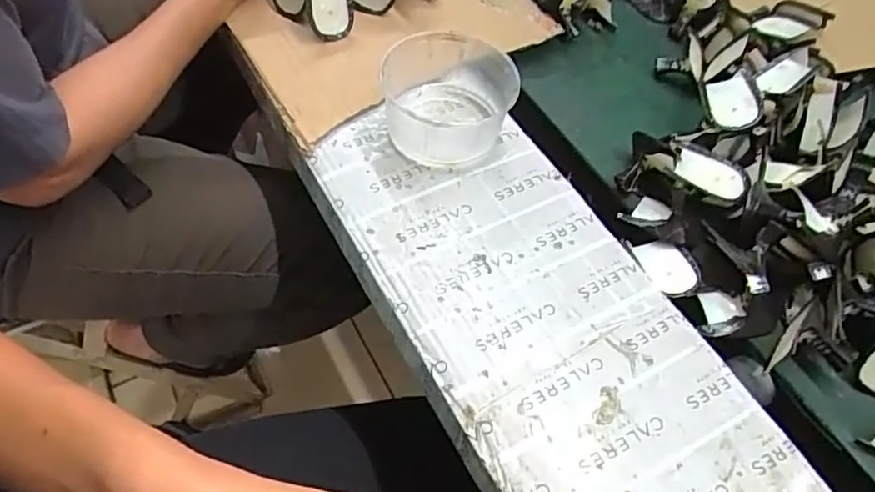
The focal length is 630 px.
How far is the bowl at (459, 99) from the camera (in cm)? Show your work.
Opposite edges: (381, 88), (520, 88)
Actual size ≈ 12.3 cm
Size in the image = 520 − 381 = 139 px
Depth = focal length × actual size / size in the image = 630 × 12.3 / 139 = 55.7 cm
